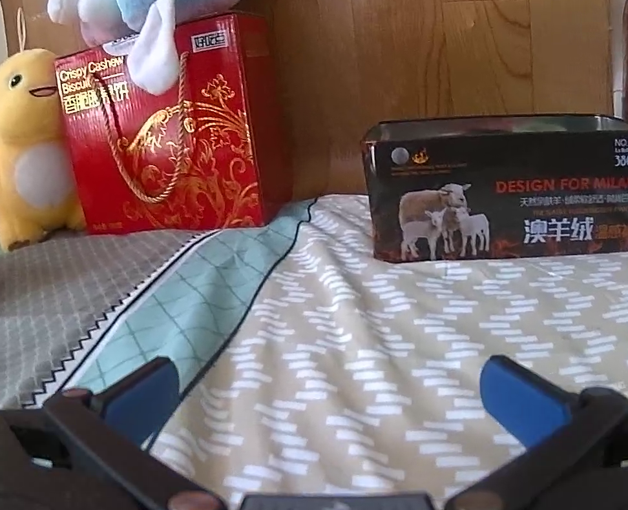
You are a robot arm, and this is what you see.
Question: Could you estimate how far pixel (163, 273) is from the camera?
A: 4.0 inches
B: 13.1 inches
C: 7.2 inches
D: 23.8 inches
Answer: B

Question: Is pixel (393, 190) at a shallower depth than pixel (227, 443)?
A: No
B: Yes
Answer: A

Question: Which is closest to the camera between pixel (341, 359) and pixel (559, 152)?
A: pixel (559, 152)
B: pixel (341, 359)
Answer: B

Question: Give me the range from the camera to pixel (73, 412).
A: 6.8 inches
B: 13.1 inches
C: 3.5 inches
Answer: C

Question: What depth would a depth sensor at the camera report for pixel (565, 17)?
A: 24.6 inches
B: 9.2 inches
C: 5.7 inches
D: 15.1 inches
Answer: D

